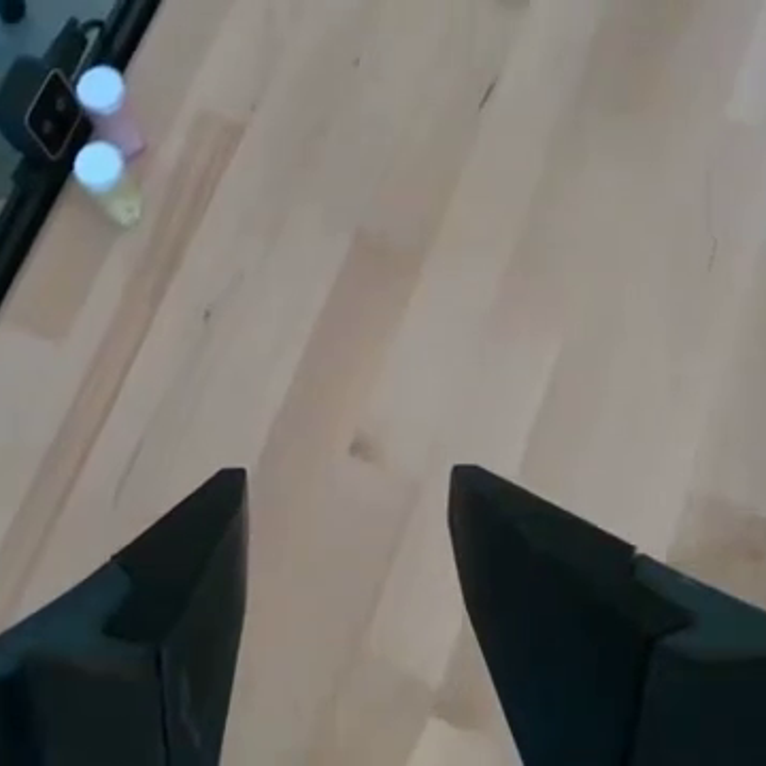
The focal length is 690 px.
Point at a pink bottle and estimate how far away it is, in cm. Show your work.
Location: (101, 88)
Edge pixels: (93, 68), (122, 152)
Apparent size = sqrt((122 - 93)^2 + (152 - 68)^2) = 89 px
Physical size: about 5.5 cm
Depth = focal length * physical size / apparent size = 690 * 5.5 / 89 = 42.6 cm
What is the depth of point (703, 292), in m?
0.412
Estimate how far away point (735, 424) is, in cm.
39.5
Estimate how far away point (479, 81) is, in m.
0.450
